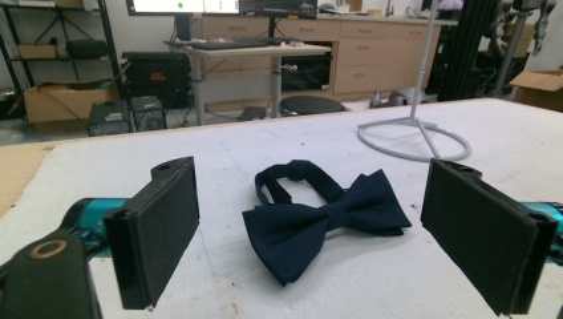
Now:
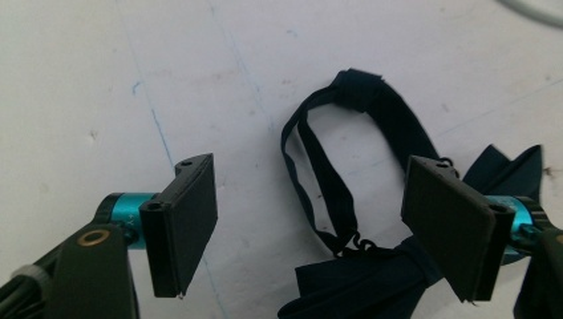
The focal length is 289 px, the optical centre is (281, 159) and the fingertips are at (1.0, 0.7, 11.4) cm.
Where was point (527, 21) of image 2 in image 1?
[395, 157]
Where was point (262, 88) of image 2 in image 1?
[248, 173]
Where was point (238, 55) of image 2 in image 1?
[237, 162]
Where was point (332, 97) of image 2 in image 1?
[285, 170]
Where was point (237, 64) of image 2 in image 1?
[235, 165]
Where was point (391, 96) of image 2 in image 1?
[315, 168]
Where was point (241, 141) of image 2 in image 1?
[233, 190]
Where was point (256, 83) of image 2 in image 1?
[245, 171]
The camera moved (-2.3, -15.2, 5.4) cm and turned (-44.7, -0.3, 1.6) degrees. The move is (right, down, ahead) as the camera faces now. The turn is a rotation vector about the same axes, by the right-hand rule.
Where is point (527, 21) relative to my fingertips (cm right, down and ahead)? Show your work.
Same point in image 1: (395, 157)
Lens distortion: small
With the camera's turn undone = (395, 157) rotated by (44.7, 0.3, -1.6) degrees = (441, -137)
Shift in y = -137 - 21 = -158 px
Pixels from centre = -137 - 159 = -296 px
Depth = (focal length · move down - pixels from centre · move ahead) / shift = (289 · (-15.2) - (-296) · 5.4) / (-158) = (-4392.8 - (-1598.4)) / (-158) = -2794.4 / (-158) = 17.7 cm
Right of the camera = (x - centre x) · depth / focal length = (527 - 281) · 17.7 / 289 = 15.1 cm
Down from the camera = (y - centre y) · depth / focal length = (21 - 159) · 17.7 / 289 = -8.5 cm
Offset = (right, down, depth) - fingertips = (15.1, -8.5, 17.7) - (1.0, 0.7, 11.4) = (14.1, -9.2, 6.3) cm
Between the fingers? no
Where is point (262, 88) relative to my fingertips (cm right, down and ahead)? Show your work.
Same point in image 1: (248, 173)
Lens distortion: small
With the camera's turn undone = (248, 173) rotated by (44.7, 0.3, -1.6) degrees = (235, -99)
Shift in y = -99 - 88 = -187 px
Pixels from centre = -99 - 159 = -258 px
Depth = (focal length · move down - pixels from centre · move ahead) / shift = (289 · (-15.2) - (-258) · 5.4) / (-187) = (-4392.8 - (-1393.2)) / (-187) = -2999.6 / (-187) = 16.0 cm
Right of the camera = (x - centre x) · depth / focal length = (262 - 281) · 16.0 / 289 = -1.1 cm
Down from the camera = (y - centre y) · depth / focal length = (88 - 159) · 16.0 / 289 = -3.9 cm
Offset = (right, down, depth) - fingertips = (-1.1, -3.9, 16.0) - (1.0, 0.7, 11.4) = (-2.1, -4.6, 4.6) cm
Between the fingers? no
